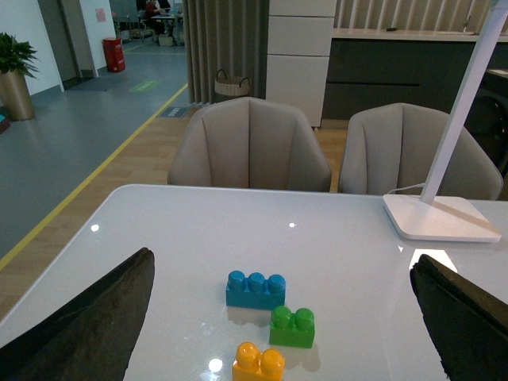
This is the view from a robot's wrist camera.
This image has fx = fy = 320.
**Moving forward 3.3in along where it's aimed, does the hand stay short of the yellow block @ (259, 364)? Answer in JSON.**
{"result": true}

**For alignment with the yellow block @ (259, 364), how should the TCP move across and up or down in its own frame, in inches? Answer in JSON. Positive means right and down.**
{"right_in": 0.0, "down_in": 11.9}

